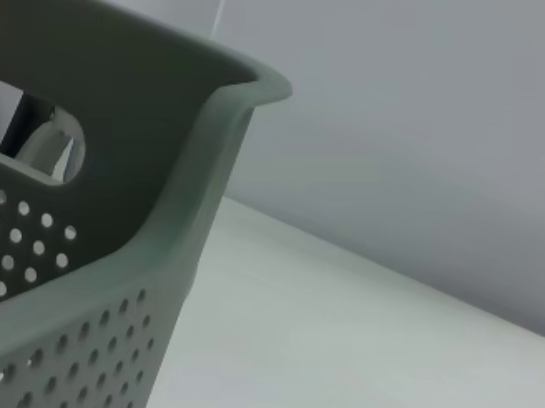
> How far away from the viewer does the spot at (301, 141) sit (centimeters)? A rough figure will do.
Around 85 cm.
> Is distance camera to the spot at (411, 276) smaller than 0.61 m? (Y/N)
N.
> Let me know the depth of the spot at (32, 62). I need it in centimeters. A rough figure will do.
Around 33 cm.
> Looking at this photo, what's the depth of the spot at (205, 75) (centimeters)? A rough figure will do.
Around 30 cm.
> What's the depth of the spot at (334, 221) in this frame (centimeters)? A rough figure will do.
Around 86 cm.
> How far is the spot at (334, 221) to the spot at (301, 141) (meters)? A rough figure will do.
Around 0.07 m.
